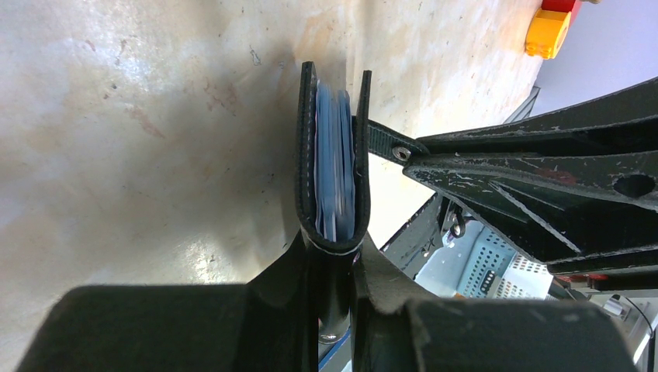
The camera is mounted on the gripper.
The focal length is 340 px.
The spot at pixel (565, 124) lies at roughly 0.12 metres from the camera.
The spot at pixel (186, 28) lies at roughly 0.09 metres from the camera.
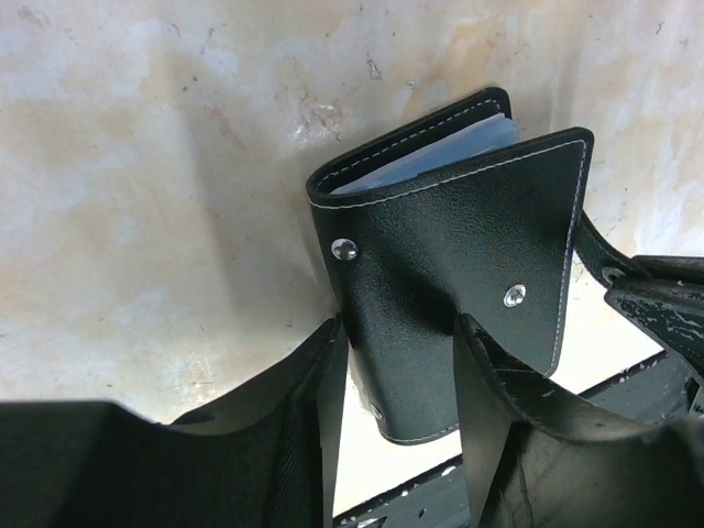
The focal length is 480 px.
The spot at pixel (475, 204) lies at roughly 0.13 metres from the camera.
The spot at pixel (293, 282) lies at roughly 0.14 metres from the camera.
